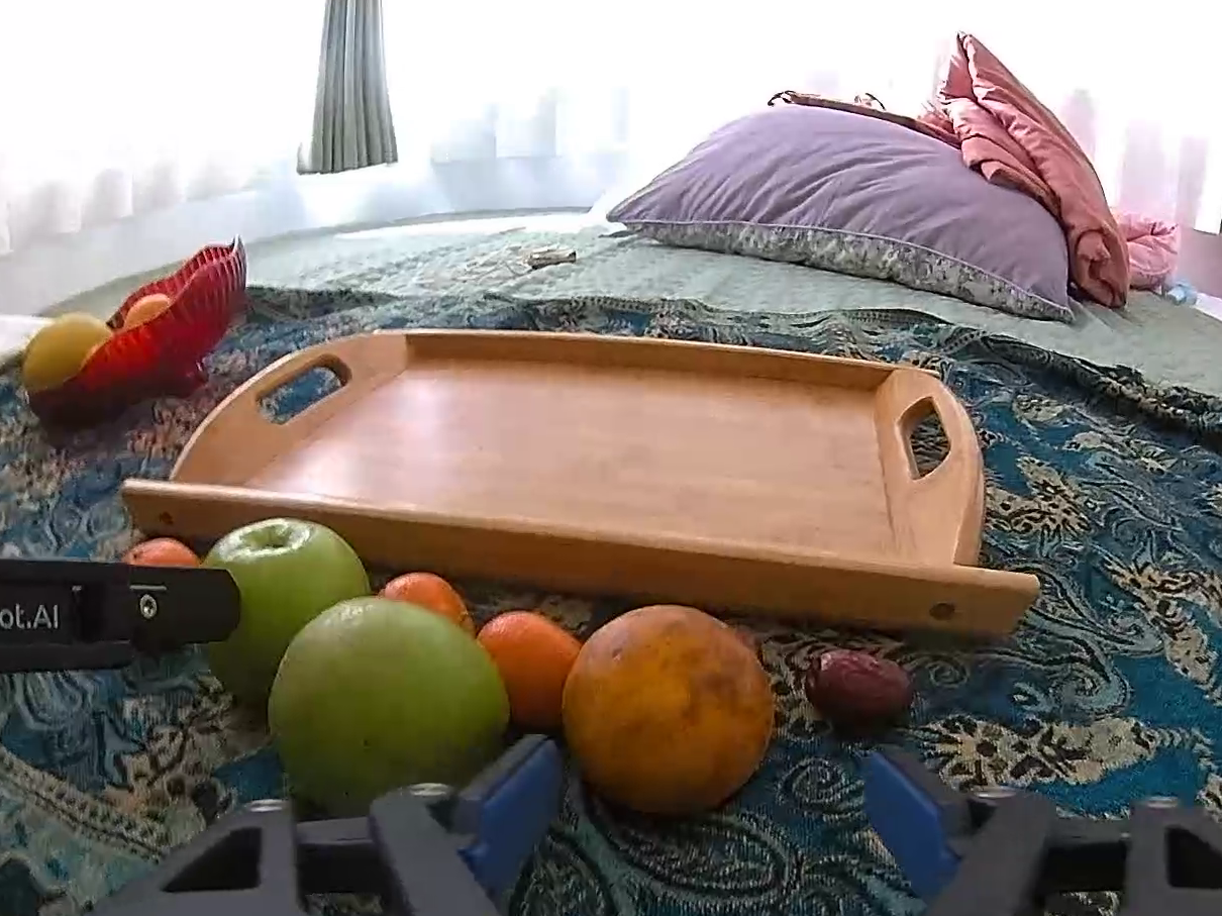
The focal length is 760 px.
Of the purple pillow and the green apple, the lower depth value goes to the green apple.
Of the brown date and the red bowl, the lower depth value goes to the brown date.
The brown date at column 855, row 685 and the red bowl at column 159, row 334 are 19.1 inches apart.
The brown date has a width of 1.2 inches.
